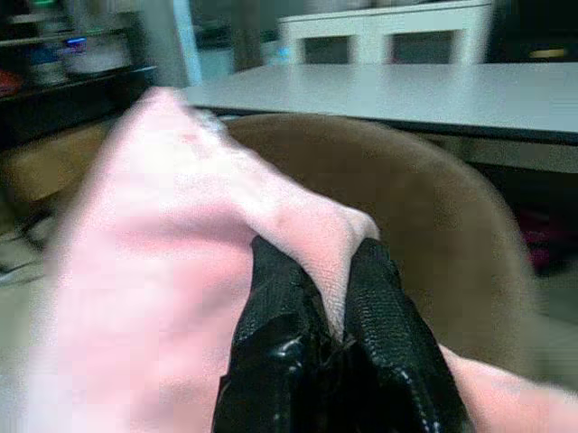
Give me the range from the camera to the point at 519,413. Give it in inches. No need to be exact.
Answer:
About 3 in.
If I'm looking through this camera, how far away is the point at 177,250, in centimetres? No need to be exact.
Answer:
About 11 cm.
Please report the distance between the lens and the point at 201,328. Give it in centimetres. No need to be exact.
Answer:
About 10 cm.
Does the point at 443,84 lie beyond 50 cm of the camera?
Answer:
Yes.
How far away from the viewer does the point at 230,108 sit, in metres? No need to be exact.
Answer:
About 0.90 m.
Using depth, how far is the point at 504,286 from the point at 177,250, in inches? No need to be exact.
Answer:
About 16 in.
